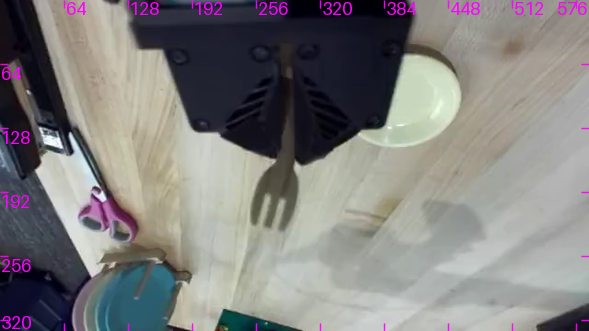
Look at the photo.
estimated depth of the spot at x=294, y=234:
410 millimetres
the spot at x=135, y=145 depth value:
337 millimetres
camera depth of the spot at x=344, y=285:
489 millimetres
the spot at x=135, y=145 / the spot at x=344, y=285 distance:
338 millimetres
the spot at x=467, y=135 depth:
263 millimetres
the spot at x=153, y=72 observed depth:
268 millimetres
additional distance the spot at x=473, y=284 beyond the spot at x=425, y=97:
186 millimetres
